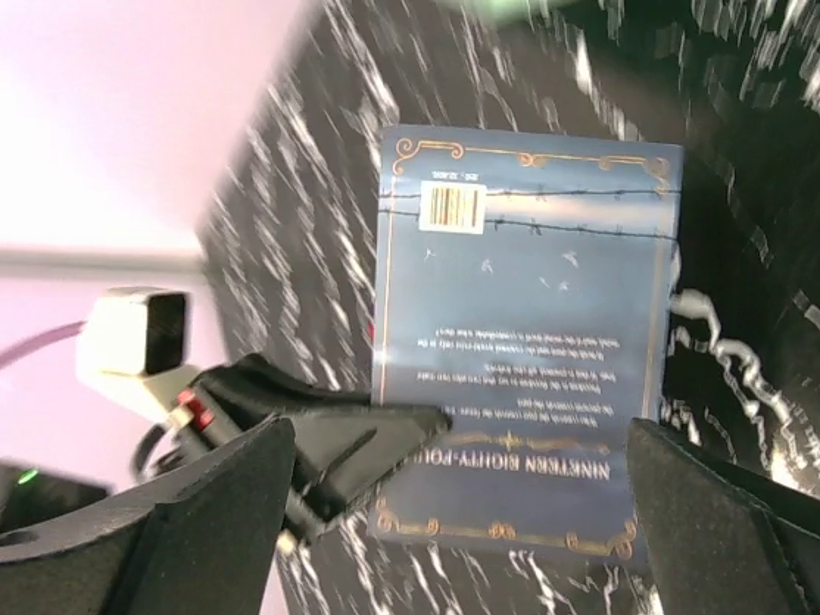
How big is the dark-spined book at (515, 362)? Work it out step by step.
Actual size ≈ 20.6 cm
Edges: (500, 549), (534, 134)
Apparent size = √((534 − 500)² + (549 − 134)²) = 416 px
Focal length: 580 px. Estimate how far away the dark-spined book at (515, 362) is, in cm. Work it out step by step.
Depth = focal length × actual size ÷ apparent size = 580 × 20.6 ÷ 416 = 28.7 cm
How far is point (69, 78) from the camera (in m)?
0.635
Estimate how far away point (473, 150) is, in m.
0.275
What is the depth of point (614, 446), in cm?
28.2
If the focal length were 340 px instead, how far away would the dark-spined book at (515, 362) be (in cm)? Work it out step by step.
Depth = focal length × actual size ÷ apparent size = 340 × 20.6 ÷ 416 = 16.8 cm
